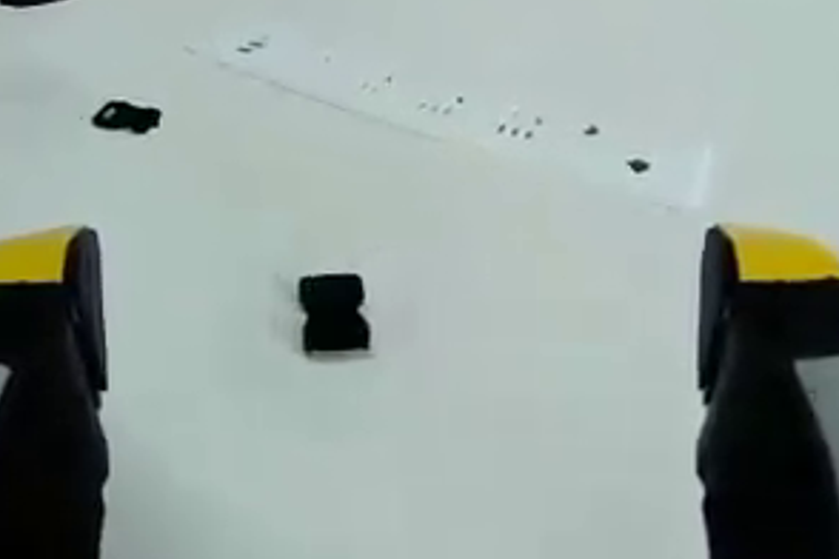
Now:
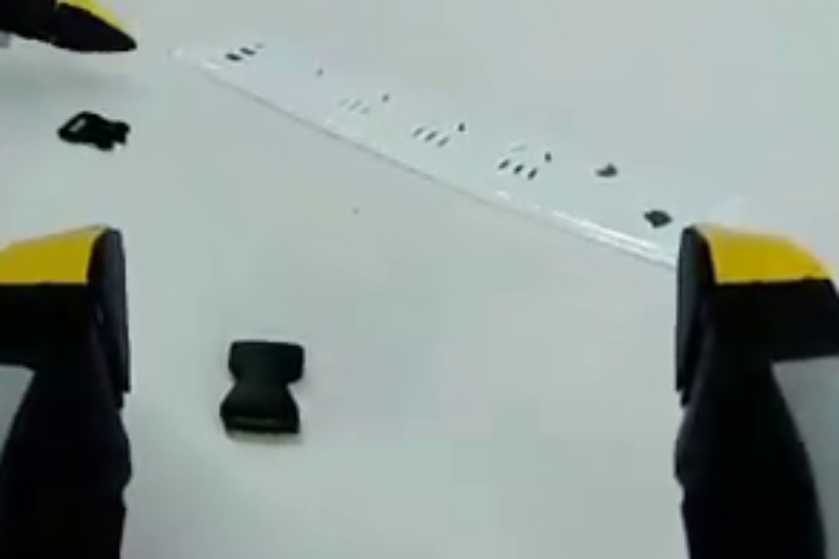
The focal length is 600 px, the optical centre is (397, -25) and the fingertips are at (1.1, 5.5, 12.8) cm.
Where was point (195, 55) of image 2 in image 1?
[209, 50]
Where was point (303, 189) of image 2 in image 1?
[332, 156]
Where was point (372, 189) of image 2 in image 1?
[392, 152]
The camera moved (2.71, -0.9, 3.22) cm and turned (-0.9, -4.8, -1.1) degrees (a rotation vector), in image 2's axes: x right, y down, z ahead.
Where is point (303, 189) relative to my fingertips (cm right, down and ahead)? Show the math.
In image 1: (332, 156)
Lens distortion: small
Corrected for the turn = (332, 156) rotated by (0.9, 4.8, 1.1) degrees = (379, 144)
Shift in x = 379 − 303 = 76 px
Pixels from centre = 379 − 397 = -18 px
Depth = (focal length × move right − pixels from centre × move ahead) ÷ shift = (600 × 2.71 − (-18) × 3.22) ÷ 76 = (1626 − (-57.96)) ÷ 76 = 1683.96 ÷ 76 = 22.2 cm
Right of the camera ≈ -3.6 cm
Down from the camera ≈ 8.4 cm
Offset = (right, down, depth) − fingertips = (-3.6, 8.4, 22.2) − (1.1, 5.5, 12.8) = (-4.7, 2.9, 9.4) cm
Is that point where the fingertips would close? no
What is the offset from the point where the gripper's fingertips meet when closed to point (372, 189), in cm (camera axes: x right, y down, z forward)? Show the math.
In image 1: (392, 152)
Lens distortion: small
Corrected for the turn = (392, 152) rotated by (0.9, 4.8, 1.1) degrees = (439, 143)
Shift in x = 439 − 372 = 67 px
Pixels from centre = 439 − 397 = 42 px
Depth = (focal length × move right − pixels from centre × move ahead) ÷ shift = (600 × 2.71 − 42 × 3.22) ÷ 67 = (1626 − 135.24) ÷ 67 = 1490.76 ÷ 67 = 22.3 cm
Right of the camera ≈ -1.0 cm
Down from the camera ≈ 8.4 cm
Offset = (right, down, depth) − fingertips = (-1.0, 8.4, 22.3) − (1.1, 5.5, 12.8) = (-2.1, 2.9, 9.5) cm
Is that point where the fingertips would close? no
